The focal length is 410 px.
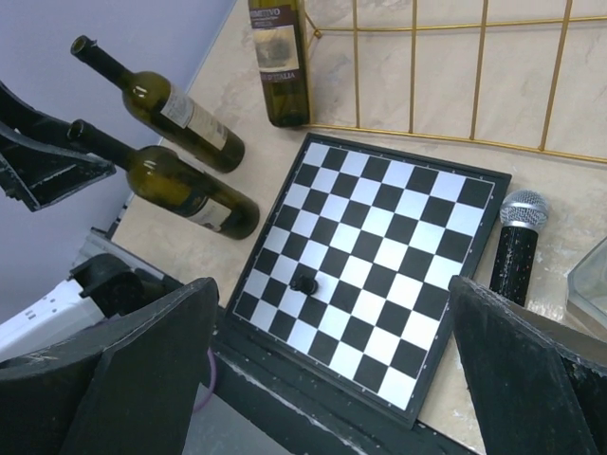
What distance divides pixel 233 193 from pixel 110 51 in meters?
0.428

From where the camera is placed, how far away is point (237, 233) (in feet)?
2.153

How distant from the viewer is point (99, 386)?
85 mm

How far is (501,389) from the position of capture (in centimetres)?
10.5

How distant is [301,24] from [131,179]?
12.54 inches

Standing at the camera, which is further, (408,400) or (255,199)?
(255,199)

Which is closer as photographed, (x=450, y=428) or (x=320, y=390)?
(x=450, y=428)

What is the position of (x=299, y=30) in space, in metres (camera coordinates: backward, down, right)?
(-0.592, -0.280, -0.005)

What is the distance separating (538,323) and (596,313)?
21.3cm

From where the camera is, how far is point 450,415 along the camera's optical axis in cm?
44.1

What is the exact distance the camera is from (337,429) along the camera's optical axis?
1.621 ft

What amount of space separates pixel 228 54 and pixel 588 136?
26.95 inches

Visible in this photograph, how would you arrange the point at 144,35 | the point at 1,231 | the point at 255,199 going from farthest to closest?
1. the point at 144,35
2. the point at 1,231
3. the point at 255,199

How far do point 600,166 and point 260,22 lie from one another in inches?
18.66

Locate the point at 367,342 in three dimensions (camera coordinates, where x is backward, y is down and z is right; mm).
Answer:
(-496, 141, 78)

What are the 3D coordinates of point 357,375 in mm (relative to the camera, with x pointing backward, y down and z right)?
(-490, 179, 65)

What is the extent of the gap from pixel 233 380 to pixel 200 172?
29.7 centimetres

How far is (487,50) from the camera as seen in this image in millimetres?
565

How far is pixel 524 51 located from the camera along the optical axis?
1.756 feet

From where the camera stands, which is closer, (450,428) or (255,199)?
(450,428)

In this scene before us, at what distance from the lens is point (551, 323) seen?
9.7 centimetres

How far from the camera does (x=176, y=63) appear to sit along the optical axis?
922 millimetres

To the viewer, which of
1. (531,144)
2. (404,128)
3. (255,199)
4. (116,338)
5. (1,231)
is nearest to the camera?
(116,338)
